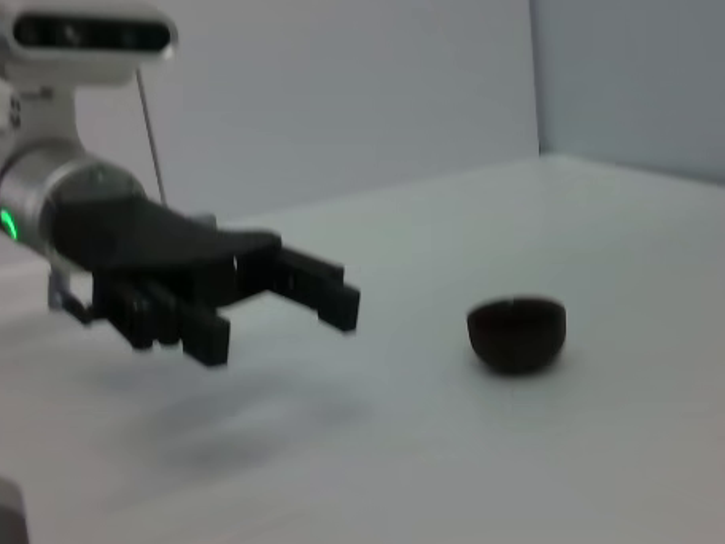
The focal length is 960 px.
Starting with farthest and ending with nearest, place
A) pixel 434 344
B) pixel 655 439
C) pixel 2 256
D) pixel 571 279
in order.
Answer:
1. pixel 2 256
2. pixel 571 279
3. pixel 434 344
4. pixel 655 439

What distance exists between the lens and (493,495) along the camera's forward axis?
0.383 m

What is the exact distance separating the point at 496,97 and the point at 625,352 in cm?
52.3

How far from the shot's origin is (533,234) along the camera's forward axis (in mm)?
734

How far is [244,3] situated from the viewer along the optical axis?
0.858 meters

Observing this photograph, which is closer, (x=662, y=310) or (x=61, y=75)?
(x=61, y=75)

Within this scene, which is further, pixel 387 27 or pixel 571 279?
pixel 387 27

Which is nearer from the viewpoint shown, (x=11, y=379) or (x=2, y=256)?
(x=11, y=379)

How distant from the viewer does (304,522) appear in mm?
383

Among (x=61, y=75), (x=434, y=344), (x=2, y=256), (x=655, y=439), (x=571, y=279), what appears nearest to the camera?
(x=655, y=439)

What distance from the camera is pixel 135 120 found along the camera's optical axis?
853 mm

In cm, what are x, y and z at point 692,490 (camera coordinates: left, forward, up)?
(-12.7, 36.8, -8.4)

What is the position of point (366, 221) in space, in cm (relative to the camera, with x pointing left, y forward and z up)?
(-0.3, 83.6, 4.4)

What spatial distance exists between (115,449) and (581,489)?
221 mm

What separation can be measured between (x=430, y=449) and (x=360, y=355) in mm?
125

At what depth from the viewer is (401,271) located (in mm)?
686

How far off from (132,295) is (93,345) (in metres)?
0.204

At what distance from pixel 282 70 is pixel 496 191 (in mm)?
226

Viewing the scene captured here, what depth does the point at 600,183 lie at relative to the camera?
0.865 m

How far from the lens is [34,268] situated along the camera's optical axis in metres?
0.821

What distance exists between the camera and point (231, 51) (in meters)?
0.865

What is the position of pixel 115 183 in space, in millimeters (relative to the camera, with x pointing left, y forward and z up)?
(125, 499, 45)

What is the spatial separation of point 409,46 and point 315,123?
0.392 ft
